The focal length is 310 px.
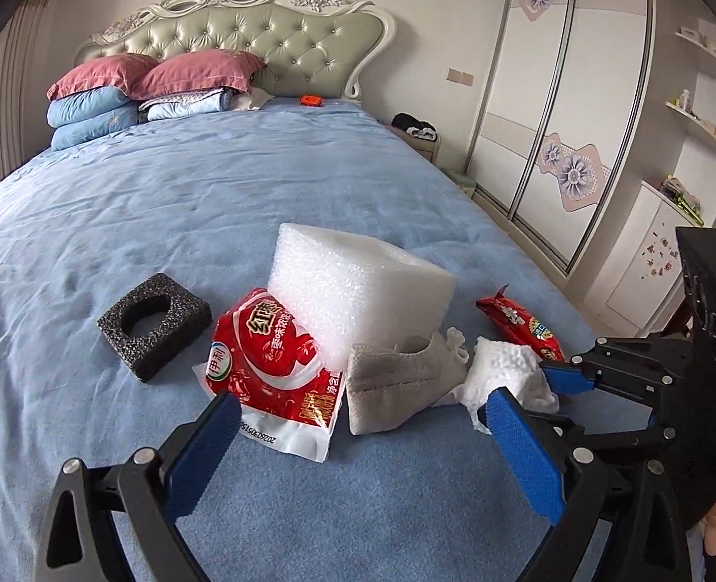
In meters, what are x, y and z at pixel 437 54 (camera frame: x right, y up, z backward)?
(0.507, 1.559, -1.507)

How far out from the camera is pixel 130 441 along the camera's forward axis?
115 mm

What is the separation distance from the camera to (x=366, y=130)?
880 mm

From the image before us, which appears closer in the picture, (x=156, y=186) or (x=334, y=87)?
(x=156, y=186)

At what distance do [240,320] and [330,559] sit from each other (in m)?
0.132

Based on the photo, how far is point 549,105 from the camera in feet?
3.907

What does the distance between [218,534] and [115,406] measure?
97 millimetres

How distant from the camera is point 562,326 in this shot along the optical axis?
0.845 feet

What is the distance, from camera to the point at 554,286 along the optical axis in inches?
12.60

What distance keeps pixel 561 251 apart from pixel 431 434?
1524mm

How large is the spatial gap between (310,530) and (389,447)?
0.194 feet

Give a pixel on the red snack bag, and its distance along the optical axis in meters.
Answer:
(268, 357), 0.158 meters

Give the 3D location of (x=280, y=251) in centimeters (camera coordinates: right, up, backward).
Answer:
(-4.5, 2.3, -17.3)

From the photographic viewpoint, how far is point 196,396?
14.6 cm

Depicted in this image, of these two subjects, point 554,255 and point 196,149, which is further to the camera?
point 554,255

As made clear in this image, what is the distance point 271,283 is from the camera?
0.184 m

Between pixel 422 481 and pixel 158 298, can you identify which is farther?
pixel 158 298

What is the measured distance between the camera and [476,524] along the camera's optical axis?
108 mm
